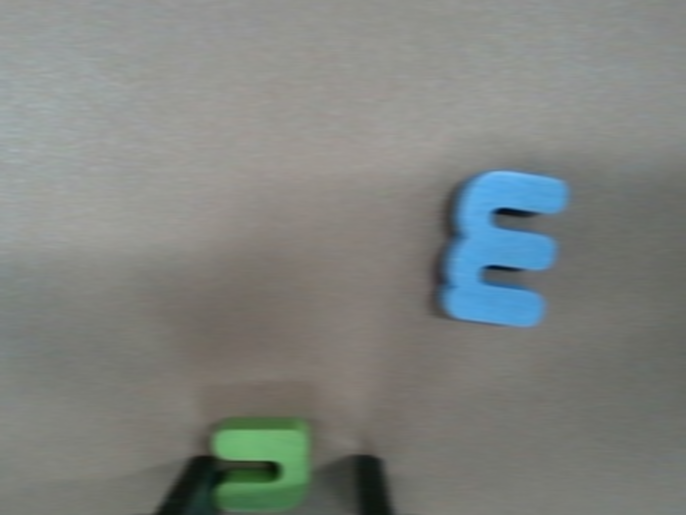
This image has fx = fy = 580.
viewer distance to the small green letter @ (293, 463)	14 cm
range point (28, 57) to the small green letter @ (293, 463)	11 cm
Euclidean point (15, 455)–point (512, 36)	16 cm
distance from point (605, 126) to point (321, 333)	9 cm
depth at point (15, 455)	15 cm
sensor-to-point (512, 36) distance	14 cm
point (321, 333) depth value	15 cm
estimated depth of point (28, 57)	13 cm
